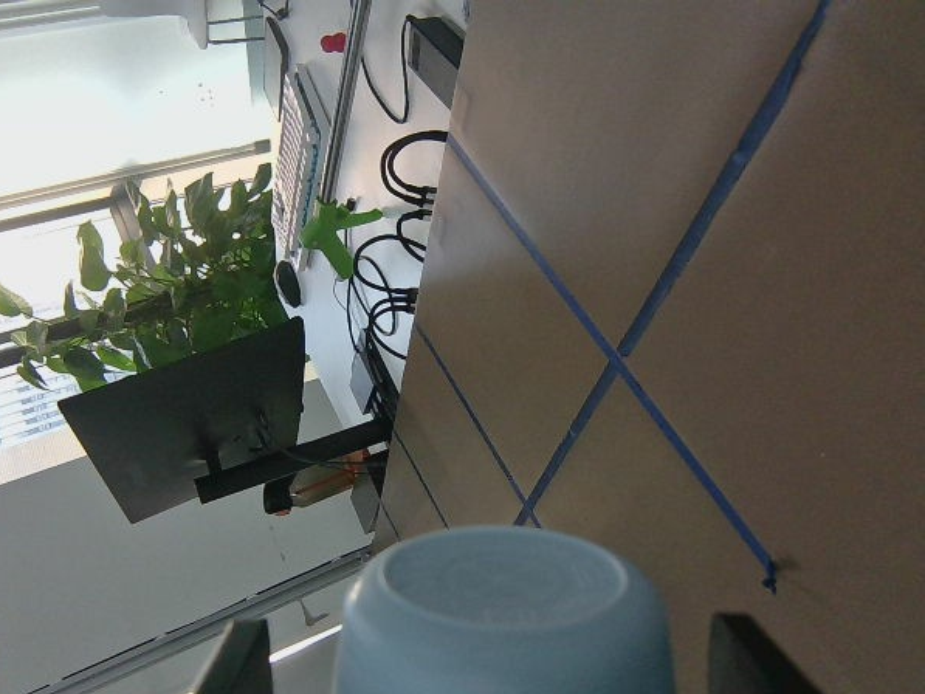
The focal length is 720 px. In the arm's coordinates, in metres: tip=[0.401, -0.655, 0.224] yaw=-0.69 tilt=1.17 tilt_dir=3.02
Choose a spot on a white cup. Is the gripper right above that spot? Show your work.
White cup: at (485, 634)
Going straight down, the gripper lands: right of the picture
Offset right in the picture ≈ 0.016 m, after correcting for the viewing angle (in raw pixels, the point is left of the landing spot)
Offset up in the picture ≈ 0.028 m
Picture right, in the arm's axes = (cos(yaw), sin(yaw)) = (cos(-0.69), sin(-0.69)) = (0.771, -0.637)
Picture up, in the arm's axes = (-sin(yaw), cos(yaw)) = (0.637, 0.771)
Move = offset right * picture right + offset up * picture up = 0.016 * (0.771, -0.637) + 0.028 * (0.637, 0.771) = (0.030, 0.011) m
Target = tip + move = (0.401, -0.655) + (0.030, 0.011) = (0.431, -0.644) m
Distance to move = sqrt(0.030^2 + 0.011^2) = 0.032 m
Lined up (within 0.02 m)? 0.032 >= 0.02, so no
